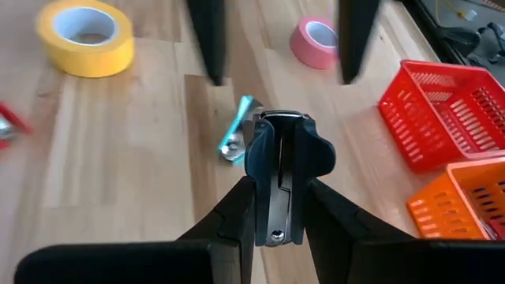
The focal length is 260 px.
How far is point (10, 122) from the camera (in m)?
0.16
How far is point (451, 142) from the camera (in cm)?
21.7
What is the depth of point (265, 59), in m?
0.28
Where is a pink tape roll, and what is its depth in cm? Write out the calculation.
Position in the image: (312, 42)
Edges: (313, 17), (313, 67)
Apparent size = 67 - 17 = 50 px
True size ~ 5.8 cm
Distance from the camera = focal length * true size / apparent size = 260 * 5.8 / 50 = 30.2 cm
